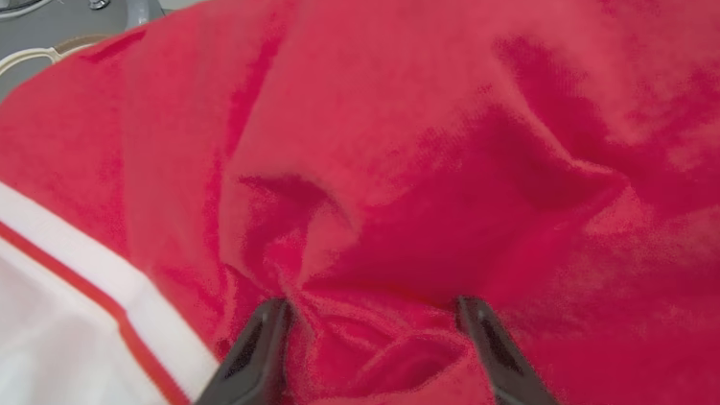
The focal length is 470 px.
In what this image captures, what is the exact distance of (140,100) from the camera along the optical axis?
16.9 cm

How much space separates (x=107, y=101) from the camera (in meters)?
0.176

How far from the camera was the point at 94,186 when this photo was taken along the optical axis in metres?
0.153

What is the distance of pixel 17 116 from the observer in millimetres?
171

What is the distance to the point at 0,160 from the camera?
15.7 cm

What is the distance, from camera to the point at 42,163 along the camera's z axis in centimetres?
16.0

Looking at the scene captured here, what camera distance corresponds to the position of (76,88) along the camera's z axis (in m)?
0.179

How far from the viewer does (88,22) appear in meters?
1.005

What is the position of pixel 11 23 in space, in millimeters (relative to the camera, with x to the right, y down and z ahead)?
(-713, -364, 1043)

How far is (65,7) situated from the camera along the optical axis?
3.439 ft
